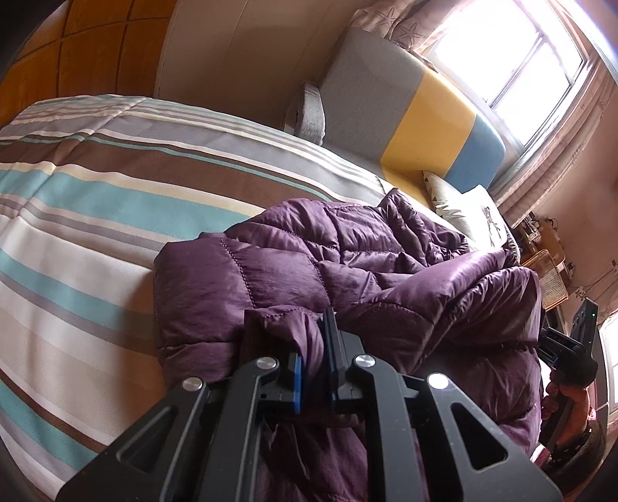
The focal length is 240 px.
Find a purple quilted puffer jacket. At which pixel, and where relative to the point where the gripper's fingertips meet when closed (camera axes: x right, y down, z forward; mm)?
(348, 263), offset (32, -31, 50)

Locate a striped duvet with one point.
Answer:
(97,193)

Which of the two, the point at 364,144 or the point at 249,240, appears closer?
the point at 249,240

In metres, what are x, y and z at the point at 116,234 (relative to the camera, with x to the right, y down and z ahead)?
(-0.149, -0.018, 0.141)

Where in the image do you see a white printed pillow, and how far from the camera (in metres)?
(471, 212), 0.743 metres

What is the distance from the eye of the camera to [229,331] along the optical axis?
0.350 feet

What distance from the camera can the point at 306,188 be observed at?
263 millimetres

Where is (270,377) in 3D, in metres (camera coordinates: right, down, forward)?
(-0.013, 0.042, 0.076)

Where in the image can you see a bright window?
[522,58]

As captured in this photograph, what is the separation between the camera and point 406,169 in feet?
3.227

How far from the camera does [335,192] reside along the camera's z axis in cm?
28.5

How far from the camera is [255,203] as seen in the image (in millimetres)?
217

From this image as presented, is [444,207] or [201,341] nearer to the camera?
[201,341]

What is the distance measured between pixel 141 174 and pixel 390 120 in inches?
38.04

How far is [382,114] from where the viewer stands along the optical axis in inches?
32.08

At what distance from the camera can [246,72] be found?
0.908 m

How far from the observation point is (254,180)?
0.771 feet

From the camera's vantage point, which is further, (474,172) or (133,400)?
(474,172)

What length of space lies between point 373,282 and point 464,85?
1.559m

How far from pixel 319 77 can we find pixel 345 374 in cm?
105.1

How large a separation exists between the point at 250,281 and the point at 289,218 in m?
0.070
